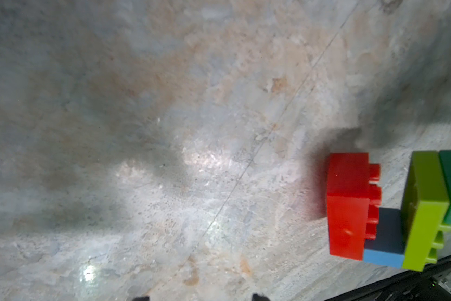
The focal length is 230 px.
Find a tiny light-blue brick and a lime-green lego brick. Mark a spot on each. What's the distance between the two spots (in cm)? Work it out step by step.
Tiny light-blue brick: pixel (384, 250), depth ~ 14.3 cm
Lime-green lego brick: pixel (425, 203), depth ~ 11.5 cm
Difference across the image ~ 3.1 cm
Depth difference = 14.3 - 11.5 = 2.8 cm
Distance = sqrt(difference across the image**2 + depth difference**2) = sqrt(3.1**2 + 2.8**2) = 4.2 cm
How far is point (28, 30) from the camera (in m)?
0.065
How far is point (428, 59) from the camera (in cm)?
12.9
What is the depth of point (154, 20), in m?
0.074
